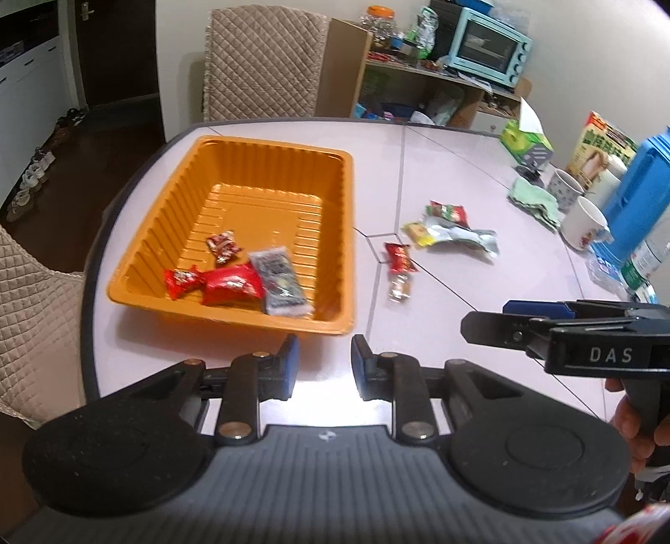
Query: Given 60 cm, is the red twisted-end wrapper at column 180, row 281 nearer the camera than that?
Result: yes
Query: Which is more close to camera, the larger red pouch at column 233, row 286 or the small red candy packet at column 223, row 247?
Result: the larger red pouch
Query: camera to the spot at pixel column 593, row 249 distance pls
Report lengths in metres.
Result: 0.50 m
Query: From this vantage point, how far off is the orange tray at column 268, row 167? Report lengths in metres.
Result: 0.41 m
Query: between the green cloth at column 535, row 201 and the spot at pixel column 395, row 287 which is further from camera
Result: the green cloth at column 535, row 201
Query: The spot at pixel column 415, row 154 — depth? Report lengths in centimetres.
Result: 58 cm
